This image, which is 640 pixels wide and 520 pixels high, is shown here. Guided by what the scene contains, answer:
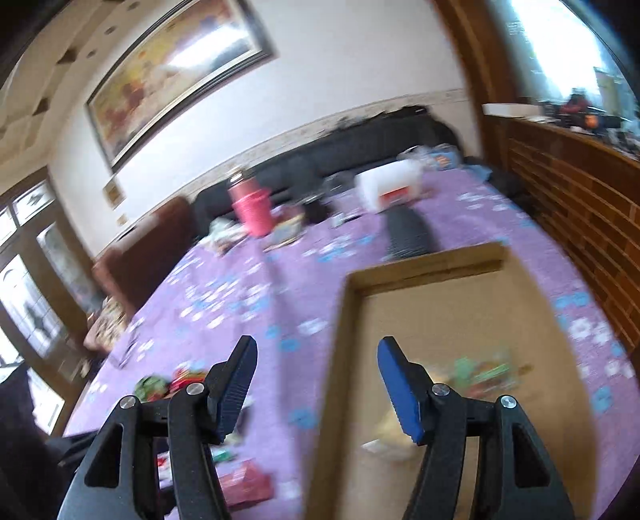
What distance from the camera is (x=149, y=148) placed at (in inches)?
60.58

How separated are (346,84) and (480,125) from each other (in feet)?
2.905

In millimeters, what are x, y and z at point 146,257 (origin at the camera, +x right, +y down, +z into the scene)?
(-1124, -128, 1339)

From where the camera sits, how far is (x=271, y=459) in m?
0.177

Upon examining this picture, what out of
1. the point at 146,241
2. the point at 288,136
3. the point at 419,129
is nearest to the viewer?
the point at 419,129

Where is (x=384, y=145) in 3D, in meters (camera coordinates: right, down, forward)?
(0.400, -0.771, 1.256)

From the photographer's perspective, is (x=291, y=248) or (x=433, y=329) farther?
(x=291, y=248)

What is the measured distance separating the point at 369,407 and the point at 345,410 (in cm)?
2.2

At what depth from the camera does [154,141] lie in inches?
59.13

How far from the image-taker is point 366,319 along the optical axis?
276mm

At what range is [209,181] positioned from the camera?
173.9 cm

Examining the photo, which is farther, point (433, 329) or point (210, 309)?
point (210, 309)

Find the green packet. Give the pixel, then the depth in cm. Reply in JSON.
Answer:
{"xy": [480, 372], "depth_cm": 15.9}

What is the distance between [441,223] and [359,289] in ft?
0.628

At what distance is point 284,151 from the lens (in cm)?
156.1

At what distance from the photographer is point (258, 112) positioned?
1.395 meters

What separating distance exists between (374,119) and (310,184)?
0.592 meters

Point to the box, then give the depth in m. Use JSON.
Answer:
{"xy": [424, 268], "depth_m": 0.269}

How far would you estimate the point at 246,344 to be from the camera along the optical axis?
109 mm
